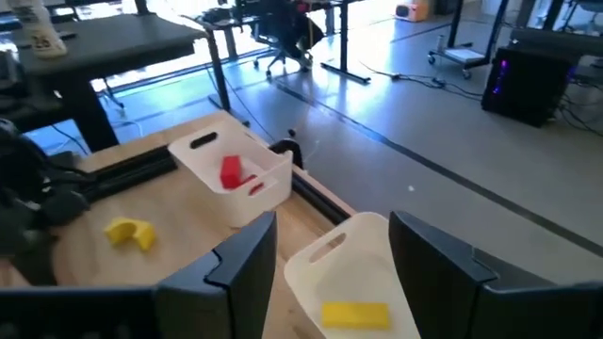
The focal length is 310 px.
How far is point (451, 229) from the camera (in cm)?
155.0
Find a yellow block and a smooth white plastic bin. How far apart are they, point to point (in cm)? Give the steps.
Yellow block: pixel (361, 315), depth ≈ 33.9 cm
Smooth white plastic bin: pixel (350, 277), depth ≈ 39.6 cm
Difference across the image ≈ 2.3 cm
Depth difference = 39.6 - 33.9 = 5.7 cm
Straight-line distance = √(difference across the image² + depth difference²) = √(2.3² + 5.7²) = 6.1 cm
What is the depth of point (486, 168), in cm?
192.2
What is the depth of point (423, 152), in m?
2.09
